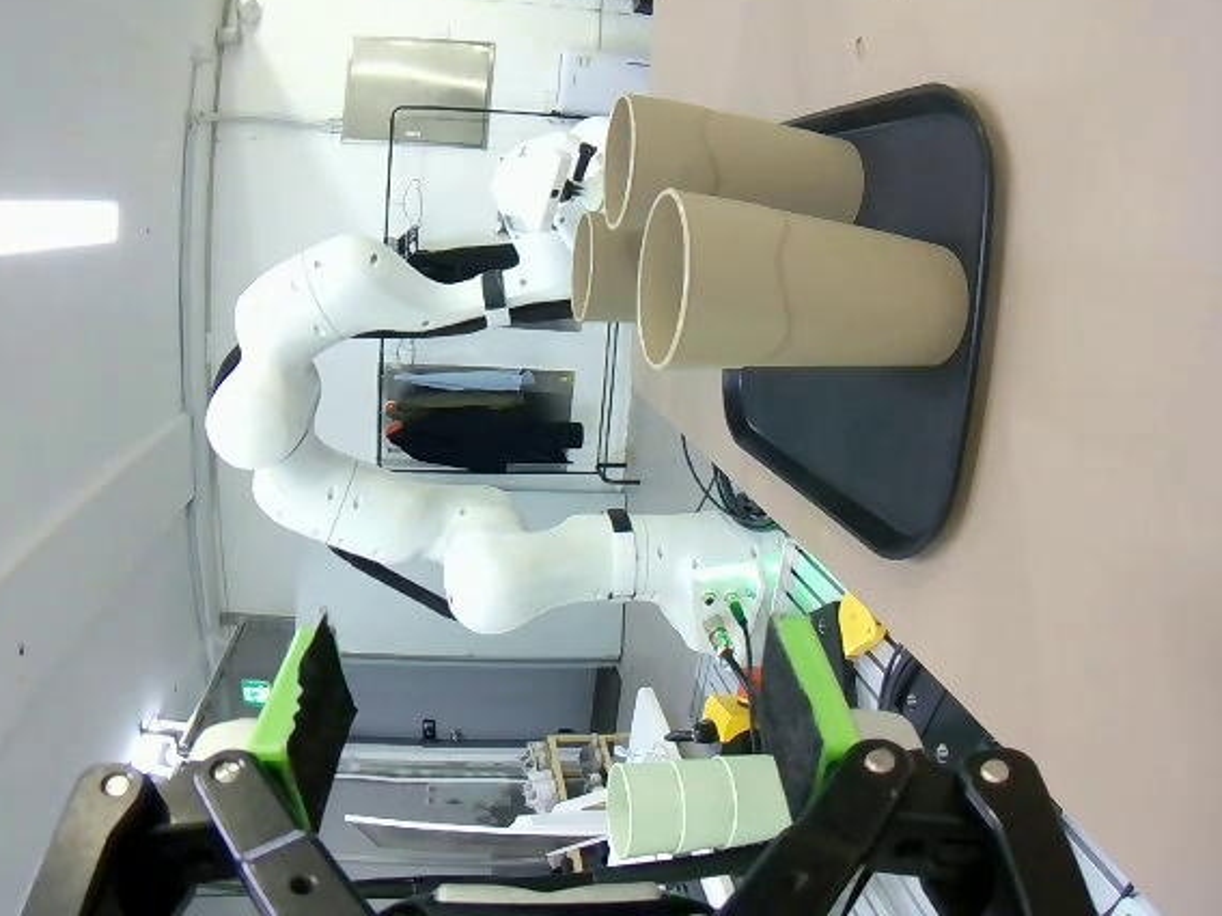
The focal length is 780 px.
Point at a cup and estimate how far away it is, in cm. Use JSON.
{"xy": [744, 285], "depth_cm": 32.9}
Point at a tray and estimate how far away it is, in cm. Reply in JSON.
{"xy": [869, 442], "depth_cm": 44.6}
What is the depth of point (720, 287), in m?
0.326
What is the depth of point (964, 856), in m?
0.086
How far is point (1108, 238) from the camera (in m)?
0.255
